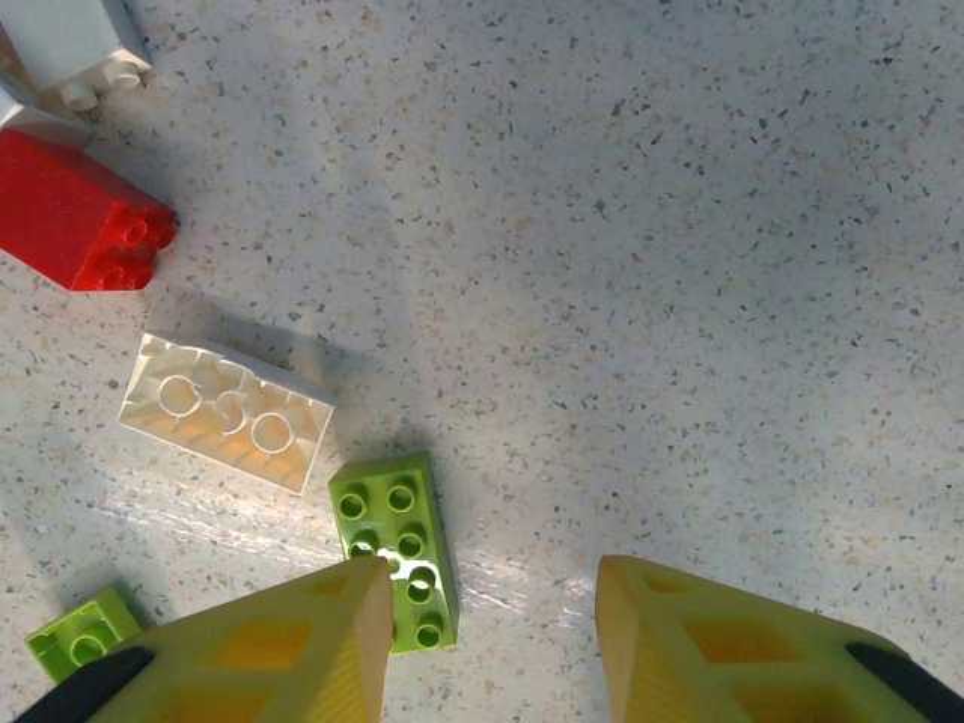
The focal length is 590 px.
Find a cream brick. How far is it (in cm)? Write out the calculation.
Pixel: (226, 411)
Opposite edges: (133, 369), (320, 445)
Apparent size = √((320 - 133)² + (445 - 369)²) = 202 px
Actual size ≈ 6.4 cm
Distance from the camera = focal length × actual size / apparent size = 590 × 6.4 / 202 = 18.7 cm
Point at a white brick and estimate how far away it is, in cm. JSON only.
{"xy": [68, 42], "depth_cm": 17.8}
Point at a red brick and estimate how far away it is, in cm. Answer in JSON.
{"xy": [76, 211], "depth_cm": 16.9}
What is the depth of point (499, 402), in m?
0.206
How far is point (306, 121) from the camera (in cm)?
19.5
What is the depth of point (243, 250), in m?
0.201
